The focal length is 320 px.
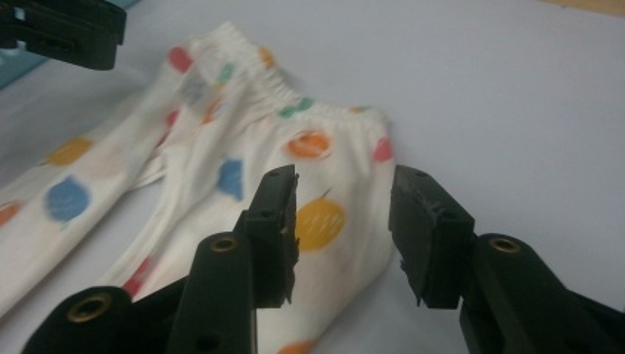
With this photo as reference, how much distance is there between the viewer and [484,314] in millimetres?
66

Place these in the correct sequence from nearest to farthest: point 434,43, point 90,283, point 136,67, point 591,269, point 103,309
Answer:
1. point 103,309
2. point 591,269
3. point 90,283
4. point 434,43
5. point 136,67

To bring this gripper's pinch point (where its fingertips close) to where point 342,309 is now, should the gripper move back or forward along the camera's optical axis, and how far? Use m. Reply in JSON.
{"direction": "forward", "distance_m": 0.033}

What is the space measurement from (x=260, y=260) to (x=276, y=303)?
0.037 feet

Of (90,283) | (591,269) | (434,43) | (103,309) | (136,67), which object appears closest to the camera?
(103,309)

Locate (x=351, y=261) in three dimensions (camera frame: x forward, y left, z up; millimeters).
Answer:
(147, -18, -39)

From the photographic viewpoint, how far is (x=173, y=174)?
0.650ft

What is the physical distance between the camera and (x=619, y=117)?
0.180 meters

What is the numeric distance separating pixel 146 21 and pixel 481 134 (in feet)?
1.079

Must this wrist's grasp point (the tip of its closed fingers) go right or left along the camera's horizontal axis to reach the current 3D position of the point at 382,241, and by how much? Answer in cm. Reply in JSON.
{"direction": "right", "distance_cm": 2.6}

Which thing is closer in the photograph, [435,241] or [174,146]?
[435,241]

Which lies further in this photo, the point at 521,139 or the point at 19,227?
the point at 19,227

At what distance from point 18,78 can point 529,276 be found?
0.416m

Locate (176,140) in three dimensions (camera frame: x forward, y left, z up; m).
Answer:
(0.214, 0.091, 0.024)

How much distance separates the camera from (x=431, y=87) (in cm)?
21.4

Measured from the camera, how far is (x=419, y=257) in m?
0.077

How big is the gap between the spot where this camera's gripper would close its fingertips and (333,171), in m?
0.068

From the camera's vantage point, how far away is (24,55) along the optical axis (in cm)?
29.7

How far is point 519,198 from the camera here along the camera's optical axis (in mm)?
164

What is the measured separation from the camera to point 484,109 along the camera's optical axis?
197mm

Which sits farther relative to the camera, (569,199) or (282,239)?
(569,199)

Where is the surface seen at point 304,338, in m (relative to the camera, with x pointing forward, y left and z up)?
(0.132, 0.003, -0.067)

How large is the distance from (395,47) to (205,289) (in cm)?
23.3

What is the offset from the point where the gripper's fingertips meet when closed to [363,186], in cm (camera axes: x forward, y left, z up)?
(6.4, -1.9, 0.1)

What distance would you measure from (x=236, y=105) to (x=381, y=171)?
106 mm

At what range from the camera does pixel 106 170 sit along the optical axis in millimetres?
214

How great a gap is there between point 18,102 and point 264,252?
340 mm
